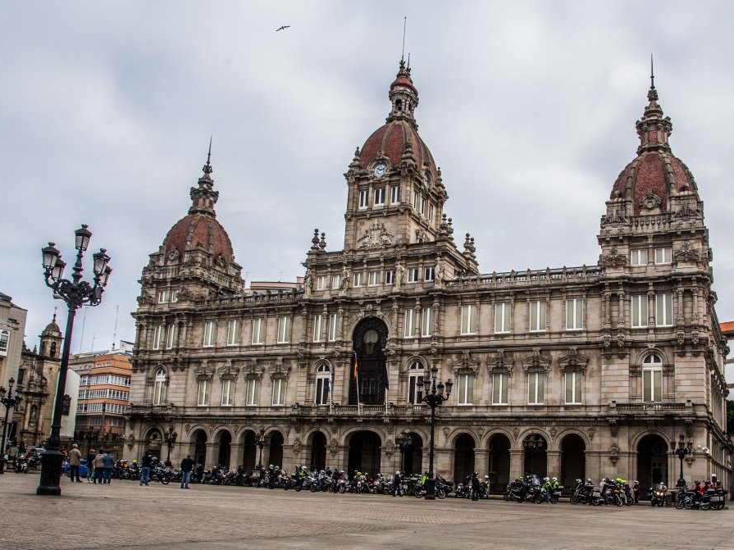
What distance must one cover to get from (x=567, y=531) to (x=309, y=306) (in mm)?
50032

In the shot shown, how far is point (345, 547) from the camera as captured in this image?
45.2ft

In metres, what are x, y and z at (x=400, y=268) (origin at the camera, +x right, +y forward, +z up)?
(2.69, 65.37, 0.52)

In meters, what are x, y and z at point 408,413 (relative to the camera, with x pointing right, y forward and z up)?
(3.15, 61.40, -10.43)

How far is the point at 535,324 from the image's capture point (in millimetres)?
59688

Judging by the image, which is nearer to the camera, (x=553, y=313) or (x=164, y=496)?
(x=164, y=496)

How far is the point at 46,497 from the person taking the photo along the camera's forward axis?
23930 millimetres

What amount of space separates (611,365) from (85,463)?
113 feet

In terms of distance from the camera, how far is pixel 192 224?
79293 mm

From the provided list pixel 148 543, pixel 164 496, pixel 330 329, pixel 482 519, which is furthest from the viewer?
pixel 330 329

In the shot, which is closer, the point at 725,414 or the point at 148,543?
the point at 148,543

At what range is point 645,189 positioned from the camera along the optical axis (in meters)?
59.3

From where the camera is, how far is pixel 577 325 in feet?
191

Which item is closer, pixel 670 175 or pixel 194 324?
pixel 670 175

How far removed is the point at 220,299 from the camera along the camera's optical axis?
7466cm

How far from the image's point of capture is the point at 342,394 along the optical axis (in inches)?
2589

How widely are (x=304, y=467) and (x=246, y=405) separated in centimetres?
1104

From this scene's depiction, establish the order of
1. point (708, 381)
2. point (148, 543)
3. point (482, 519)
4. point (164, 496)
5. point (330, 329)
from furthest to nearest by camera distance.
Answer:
point (330, 329), point (708, 381), point (164, 496), point (482, 519), point (148, 543)

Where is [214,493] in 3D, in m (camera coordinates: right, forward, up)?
(-7.15, 38.27, -10.22)

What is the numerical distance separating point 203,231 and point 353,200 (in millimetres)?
17488

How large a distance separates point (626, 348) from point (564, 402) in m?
5.69

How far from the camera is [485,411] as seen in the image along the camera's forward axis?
59.6 m

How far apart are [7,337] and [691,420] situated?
60.2 meters
